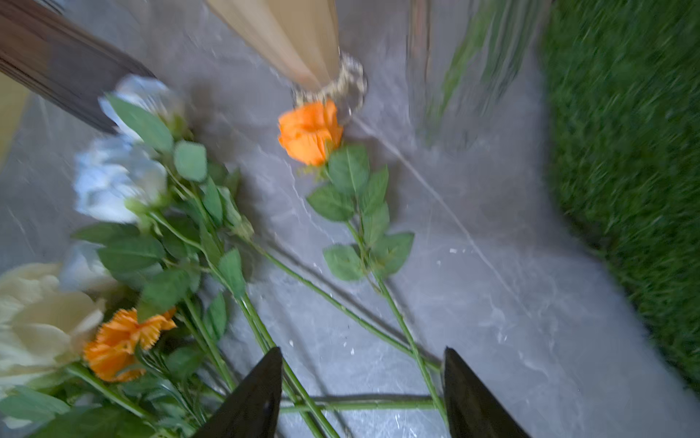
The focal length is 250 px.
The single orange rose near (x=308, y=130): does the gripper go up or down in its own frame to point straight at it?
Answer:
In the gripper's own frame, pointing straight at the single orange rose near (x=308, y=130) requires the gripper to move up.
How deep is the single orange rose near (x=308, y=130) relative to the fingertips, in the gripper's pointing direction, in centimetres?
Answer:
The single orange rose near (x=308, y=130) is 19.1 centimetres ahead.
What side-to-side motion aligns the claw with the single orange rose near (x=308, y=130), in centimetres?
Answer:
About 5.0 centimetres left.
